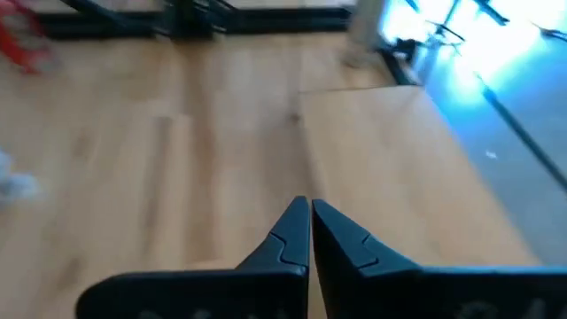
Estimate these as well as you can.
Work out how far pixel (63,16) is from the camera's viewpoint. about 0.572 metres
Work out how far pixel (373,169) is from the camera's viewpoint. about 0.350 metres
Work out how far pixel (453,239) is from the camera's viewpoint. about 0.300 metres
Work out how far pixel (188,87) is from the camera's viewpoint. about 0.486 metres
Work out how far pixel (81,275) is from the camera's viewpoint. about 0.299 metres
